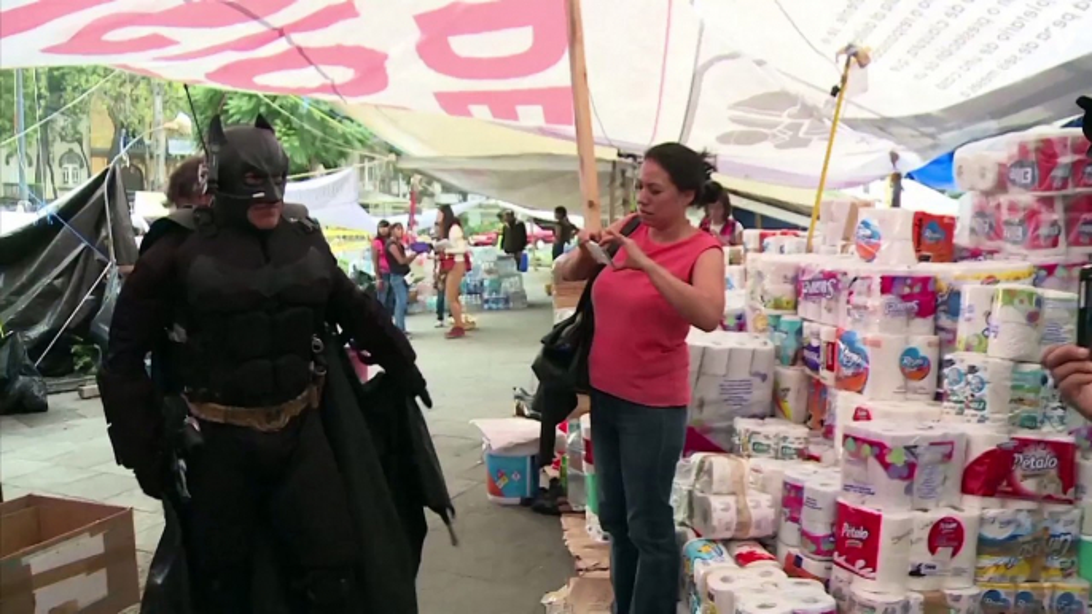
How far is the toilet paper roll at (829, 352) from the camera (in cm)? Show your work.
Endpoints: (828, 325), (826, 384)
True span ≈ 24.3 cm
Apparent span = √((828 − 826)² + (384 − 325)²) = 59 px
Focal length ≈ 860 px
Distance = focal length × true span / apparent span = 860 × 24.3 / 59 = 354.2 cm
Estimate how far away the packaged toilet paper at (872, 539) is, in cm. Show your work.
Endpoints: (872, 508), (872, 589)
True span ≈ 25.8 cm
Apparent span = 589 − 508 = 81 px
Distance = focal length × true span / apparent span = 860 × 25.8 / 81 = 273.9 cm
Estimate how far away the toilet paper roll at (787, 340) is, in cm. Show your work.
Endpoints: (788, 314), (785, 365)
True span ≈ 22.7 cm
Apparent span = √((788 − 785)² + (365 − 314)²) = 51 px
Distance = focal length × true span / apparent span = 860 × 22.7 / 51 = 382.8 cm
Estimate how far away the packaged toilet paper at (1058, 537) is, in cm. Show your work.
Endpoints: (1062, 504), (1059, 580)
True span ≈ 25.3 cm
Apparent span = √((1062 − 1059)² + (580 − 504)²) = 76 px
Distance = focal length × true span / apparent span = 860 × 25.3 / 76 = 286.3 cm
